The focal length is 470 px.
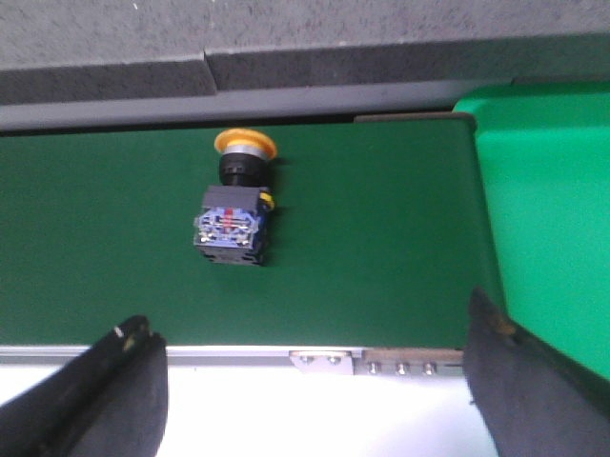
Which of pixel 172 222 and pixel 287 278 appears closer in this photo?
pixel 287 278

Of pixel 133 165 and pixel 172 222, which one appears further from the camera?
pixel 133 165

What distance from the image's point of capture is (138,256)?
284mm

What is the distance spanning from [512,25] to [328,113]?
140 mm

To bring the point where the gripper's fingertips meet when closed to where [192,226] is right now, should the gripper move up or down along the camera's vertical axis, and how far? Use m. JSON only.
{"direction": "up", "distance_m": 0.027}

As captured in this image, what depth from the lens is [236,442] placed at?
0.296 m

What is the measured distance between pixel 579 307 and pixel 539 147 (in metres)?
0.129

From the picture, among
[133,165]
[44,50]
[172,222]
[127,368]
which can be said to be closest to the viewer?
[127,368]

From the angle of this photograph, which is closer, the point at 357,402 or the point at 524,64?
the point at 357,402

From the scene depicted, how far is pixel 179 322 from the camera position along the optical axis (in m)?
0.262

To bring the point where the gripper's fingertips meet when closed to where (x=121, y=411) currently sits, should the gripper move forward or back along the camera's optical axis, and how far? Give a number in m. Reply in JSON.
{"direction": "back", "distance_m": 0.023}

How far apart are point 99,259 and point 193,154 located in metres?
0.088

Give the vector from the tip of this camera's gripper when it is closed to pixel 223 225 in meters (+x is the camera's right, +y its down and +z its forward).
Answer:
(-0.045, -0.028, 0.135)

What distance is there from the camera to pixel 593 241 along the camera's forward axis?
1.086 ft

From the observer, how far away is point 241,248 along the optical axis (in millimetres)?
250

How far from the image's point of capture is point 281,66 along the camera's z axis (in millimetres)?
333

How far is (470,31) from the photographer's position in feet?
1.019

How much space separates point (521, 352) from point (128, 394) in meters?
0.077

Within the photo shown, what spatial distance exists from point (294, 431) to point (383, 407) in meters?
0.058

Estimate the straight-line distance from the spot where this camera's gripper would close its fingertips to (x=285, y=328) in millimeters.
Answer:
142

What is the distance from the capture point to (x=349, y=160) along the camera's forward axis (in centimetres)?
30.1

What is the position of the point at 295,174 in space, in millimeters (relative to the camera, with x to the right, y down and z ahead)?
(-4, -27, 299)

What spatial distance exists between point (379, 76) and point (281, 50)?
7.3 cm

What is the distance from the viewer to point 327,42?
31.9cm

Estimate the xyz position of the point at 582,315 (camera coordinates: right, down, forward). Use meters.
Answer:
(0.183, 0.064, 0.308)

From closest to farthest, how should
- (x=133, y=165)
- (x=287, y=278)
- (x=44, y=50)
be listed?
(x=287, y=278), (x=133, y=165), (x=44, y=50)

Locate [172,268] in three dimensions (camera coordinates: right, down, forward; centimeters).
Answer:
(-7.6, 3.0, 27.8)
